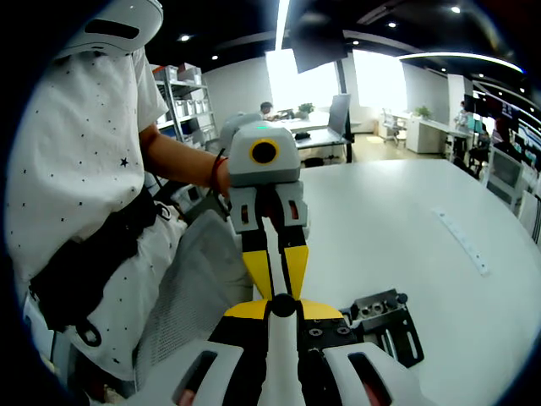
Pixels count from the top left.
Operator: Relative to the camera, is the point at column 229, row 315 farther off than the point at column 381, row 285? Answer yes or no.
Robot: No.
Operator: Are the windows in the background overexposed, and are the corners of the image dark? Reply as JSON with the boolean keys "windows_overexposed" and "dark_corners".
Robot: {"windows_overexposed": true, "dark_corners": true}
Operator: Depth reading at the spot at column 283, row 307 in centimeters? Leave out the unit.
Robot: 11.3
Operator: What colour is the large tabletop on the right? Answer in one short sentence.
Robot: The tabletop is white.
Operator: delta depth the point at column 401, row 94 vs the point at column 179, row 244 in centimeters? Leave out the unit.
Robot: 283.1
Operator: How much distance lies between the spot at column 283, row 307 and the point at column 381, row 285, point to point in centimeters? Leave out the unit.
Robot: 29.7
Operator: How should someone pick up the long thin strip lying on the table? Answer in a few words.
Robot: Grip it gently across its narrow width.
